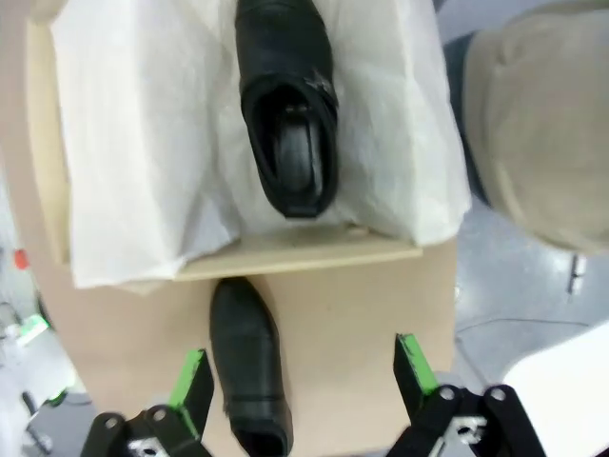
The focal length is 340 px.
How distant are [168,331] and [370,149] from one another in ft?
1.129

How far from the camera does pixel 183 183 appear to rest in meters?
0.270

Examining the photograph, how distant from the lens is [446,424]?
0.079m

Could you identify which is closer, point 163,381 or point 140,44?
point 140,44

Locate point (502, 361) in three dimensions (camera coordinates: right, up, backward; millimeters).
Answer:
(1013, -630, -1469)

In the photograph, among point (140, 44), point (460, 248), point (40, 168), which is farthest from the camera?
point (460, 248)

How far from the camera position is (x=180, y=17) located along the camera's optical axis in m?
0.239

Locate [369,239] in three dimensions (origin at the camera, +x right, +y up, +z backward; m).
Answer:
(0.060, -0.002, -0.307)

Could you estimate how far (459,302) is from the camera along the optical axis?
4.603ft

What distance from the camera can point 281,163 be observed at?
10.84 inches

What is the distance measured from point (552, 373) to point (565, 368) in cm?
3.5

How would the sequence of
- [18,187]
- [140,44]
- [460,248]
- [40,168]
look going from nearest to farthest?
1. [140,44]
2. [40,168]
3. [18,187]
4. [460,248]

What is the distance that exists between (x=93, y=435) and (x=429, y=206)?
10.04 inches

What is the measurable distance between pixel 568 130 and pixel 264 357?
0.403 metres

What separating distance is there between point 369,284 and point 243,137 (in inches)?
8.77

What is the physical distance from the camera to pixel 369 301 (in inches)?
16.24

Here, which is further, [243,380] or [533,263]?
[533,263]

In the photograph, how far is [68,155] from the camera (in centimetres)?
34.6

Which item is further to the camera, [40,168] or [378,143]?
[40,168]

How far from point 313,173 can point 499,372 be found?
1746 millimetres

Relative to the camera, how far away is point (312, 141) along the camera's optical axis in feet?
0.882

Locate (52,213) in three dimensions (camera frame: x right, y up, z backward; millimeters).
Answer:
(-309, 29, -348)

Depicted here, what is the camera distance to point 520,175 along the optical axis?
1.181 feet
